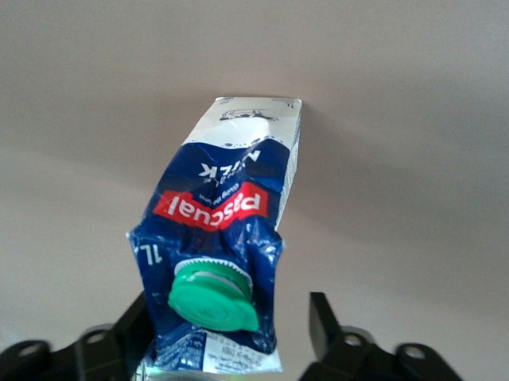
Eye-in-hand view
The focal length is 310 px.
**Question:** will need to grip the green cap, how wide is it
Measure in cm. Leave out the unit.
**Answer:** 3.0

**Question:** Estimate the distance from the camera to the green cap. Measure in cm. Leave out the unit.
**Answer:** 10.6

